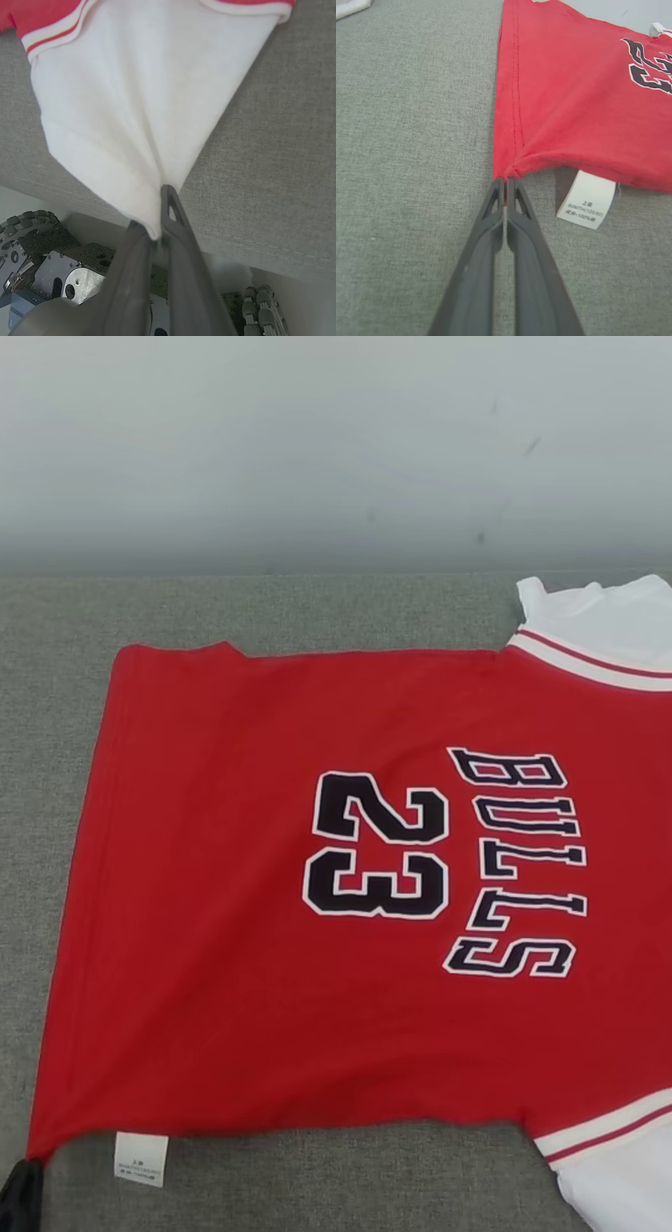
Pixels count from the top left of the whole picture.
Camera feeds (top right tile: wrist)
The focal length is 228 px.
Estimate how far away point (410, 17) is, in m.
0.216
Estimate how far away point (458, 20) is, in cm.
23.2
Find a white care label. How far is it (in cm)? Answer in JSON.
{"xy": [588, 199], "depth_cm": 12.2}
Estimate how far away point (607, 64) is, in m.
0.205
